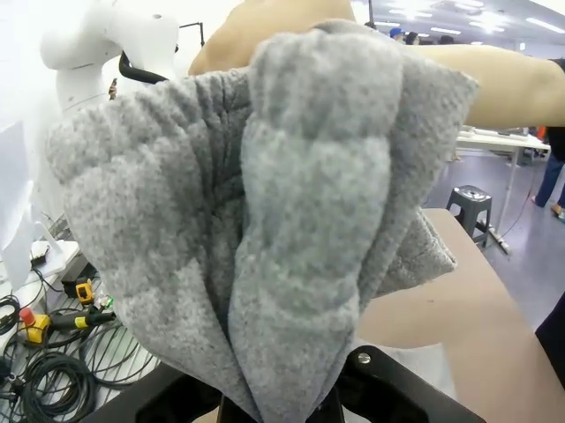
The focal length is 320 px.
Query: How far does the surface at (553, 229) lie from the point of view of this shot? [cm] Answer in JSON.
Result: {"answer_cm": 211.6}
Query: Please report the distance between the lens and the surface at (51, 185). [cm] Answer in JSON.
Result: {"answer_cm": 250.9}
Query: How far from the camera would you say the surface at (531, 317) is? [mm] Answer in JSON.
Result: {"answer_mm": 1398}
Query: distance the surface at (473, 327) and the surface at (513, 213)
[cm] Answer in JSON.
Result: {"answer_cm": 264.9}
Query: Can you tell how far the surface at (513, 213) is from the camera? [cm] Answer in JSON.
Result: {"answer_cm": 242.7}
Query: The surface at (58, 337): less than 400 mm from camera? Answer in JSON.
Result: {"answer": false}
